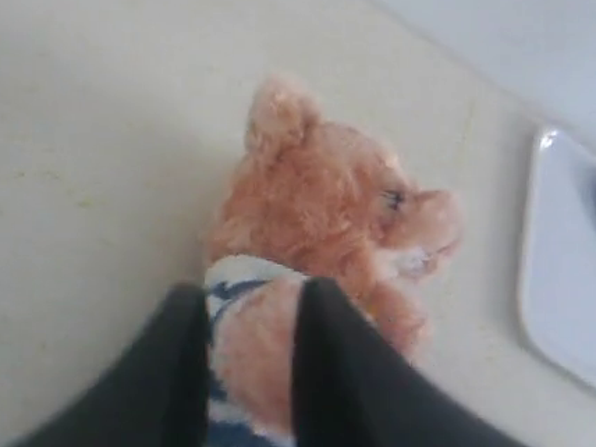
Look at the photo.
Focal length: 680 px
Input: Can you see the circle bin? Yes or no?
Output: no
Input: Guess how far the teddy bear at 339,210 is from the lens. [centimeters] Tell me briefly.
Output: It's roughly 29.0 cm from the lens.
